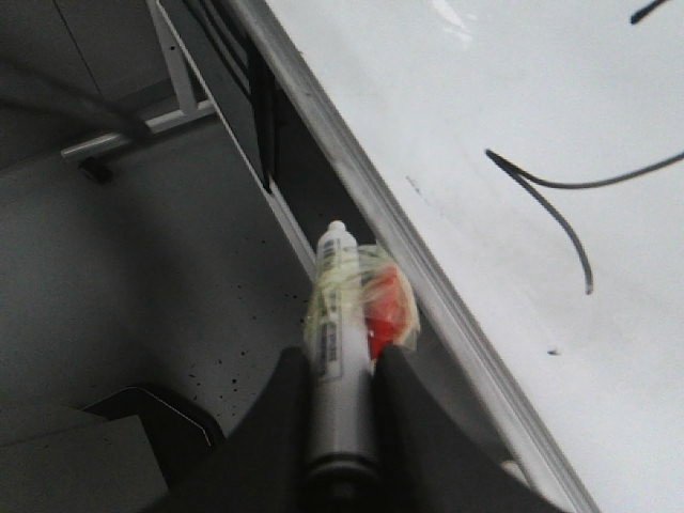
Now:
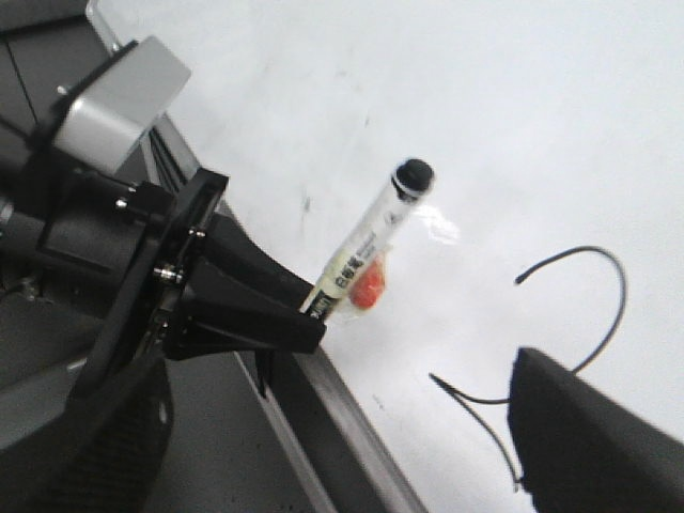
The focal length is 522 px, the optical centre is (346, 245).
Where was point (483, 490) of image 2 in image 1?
[538, 286]
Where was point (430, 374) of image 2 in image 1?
[486, 150]
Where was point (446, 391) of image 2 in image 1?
[506, 172]
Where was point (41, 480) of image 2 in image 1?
on the gripper
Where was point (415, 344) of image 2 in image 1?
[471, 113]
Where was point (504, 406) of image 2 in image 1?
[585, 191]
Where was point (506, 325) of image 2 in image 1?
[607, 85]
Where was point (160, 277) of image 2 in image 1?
moved
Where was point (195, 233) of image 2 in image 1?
moved
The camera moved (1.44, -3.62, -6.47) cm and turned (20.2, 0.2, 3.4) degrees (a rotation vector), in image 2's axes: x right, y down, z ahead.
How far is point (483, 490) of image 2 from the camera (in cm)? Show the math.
In image 1: (538, 286)
Lens distortion: small
With the camera's turn undone = (538, 286) rotated by (-20.2, -0.2, -3.4) degrees = (562, 471)
Parallax in x = 562 − 483 = 79 px
Pixels from centre = 562 − 346 = 216 px
Depth = (focal length × move right − pixels from centre × move ahead) / parallax = (522 × 1.44 − 216 × (-6.47)) / 79 = (751.68 − (-1397.52)) / 79 = 2149.2 / 79 = 27.2 cm
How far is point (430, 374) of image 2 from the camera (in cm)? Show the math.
In image 1: (486, 150)
Lens distortion: small
With the camera's turn undone = (486, 150) rotated by (-20.2, -0.2, -3.4) degrees = (483, 328)
Parallax in x = 483 − 430 = 53 px
Pixels from centre = 483 − 346 = 137 px
Depth = (focal length × move right − pixels from centre × move ahead) / parallax = (522 × 1.44 − 137 × (-6.47)) / 53 = (751.68 − (-886.39)) / 53 = 1638.07 / 53 = 30.9 cm
